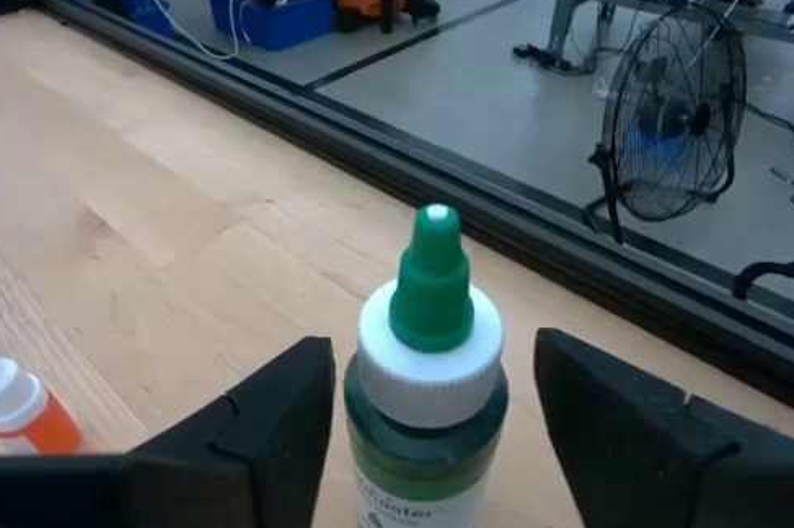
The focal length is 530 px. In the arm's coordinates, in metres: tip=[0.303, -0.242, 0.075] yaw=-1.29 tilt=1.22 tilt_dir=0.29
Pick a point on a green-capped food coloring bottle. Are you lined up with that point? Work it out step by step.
Green-capped food coloring bottle: at (431, 390)
Going straight down, the gripper lands at: (438, 349)
Offset right in the image ≈ -0.003 m
Offset up in the image ≈ -0.016 m
Image right, in the arm's axes = (cos(yaw), sin(yaw)) = (cos(-1.29), sin(-1.29)) = (0.277, -0.961)
Image up, in the arm's axes = (-sin(yaw), cos(yaw)) = (0.961, 0.277)
Move = offset right * image right + offset up * image up = -0.003 * (0.277, -0.961) + (-0.016) * (0.961, 0.277) = (-0.016, -0.002) m
Goal = tip + move = (0.303, -0.242) + (-0.016, -0.002) = (0.287, -0.244) m
Length of the move = sqrt((-0.016)^2 + (-0.002)^2) = 0.016 m
Lined up (within 0.02 m)? 0.016 < 0.02, so yes
